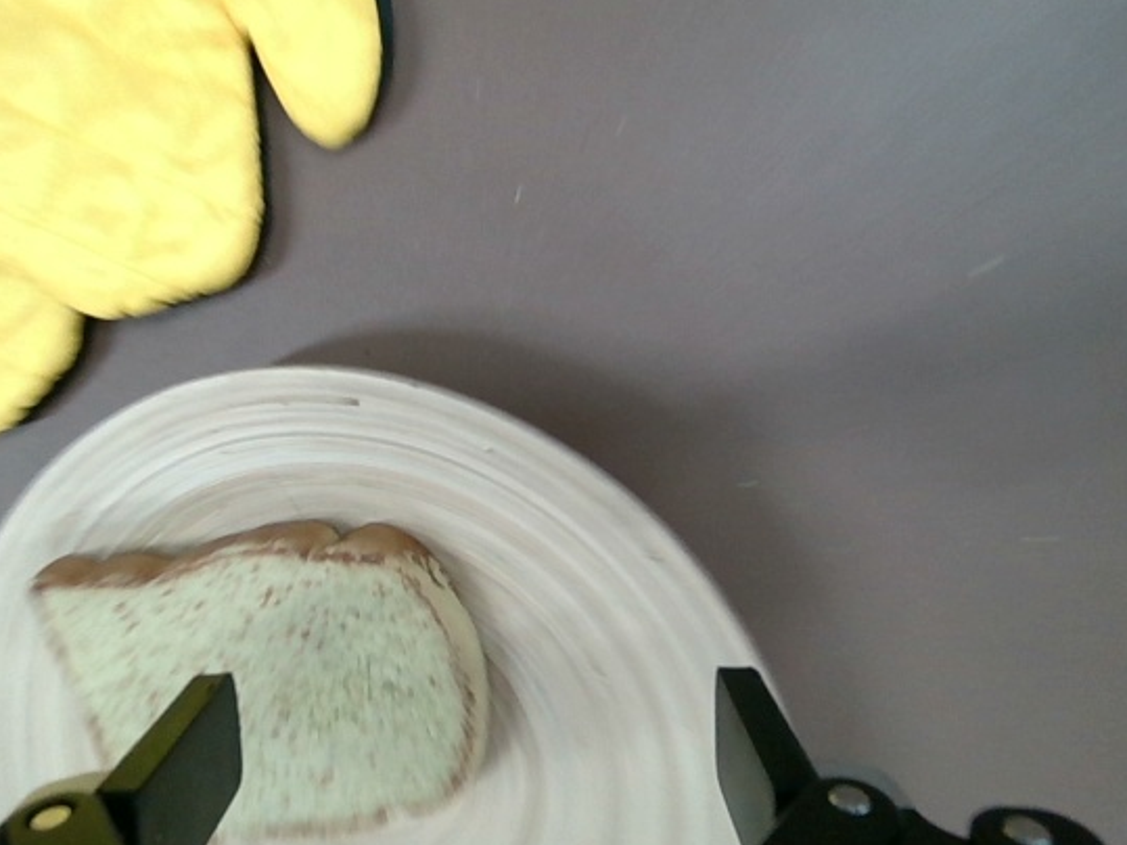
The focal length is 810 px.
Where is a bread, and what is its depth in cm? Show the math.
Position in the image: (277, 670)
Edge pixels: (244, 532), (291, 836)
Apparent size = sqrt((291 - 244)^2 + (836 - 532)^2) = 308 px
True size: about 10.6 cm
Depth = focal length * true size / apparent size = 810 * 10.6 / 308 = 27.9 cm
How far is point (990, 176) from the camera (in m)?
0.230
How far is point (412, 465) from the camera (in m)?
0.248
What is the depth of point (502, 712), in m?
0.270
